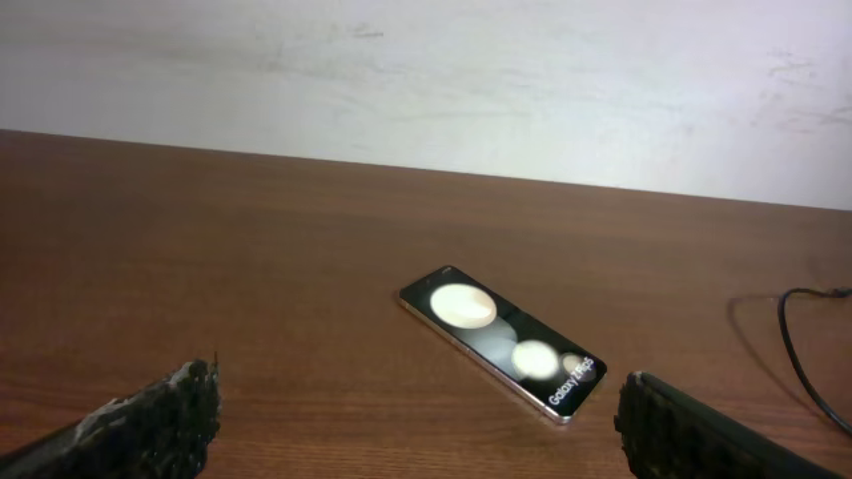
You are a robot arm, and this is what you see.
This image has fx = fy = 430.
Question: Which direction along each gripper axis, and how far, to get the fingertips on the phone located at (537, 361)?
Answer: 84 mm right, 155 mm down, 184 mm forward

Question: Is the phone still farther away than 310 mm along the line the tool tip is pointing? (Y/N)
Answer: N

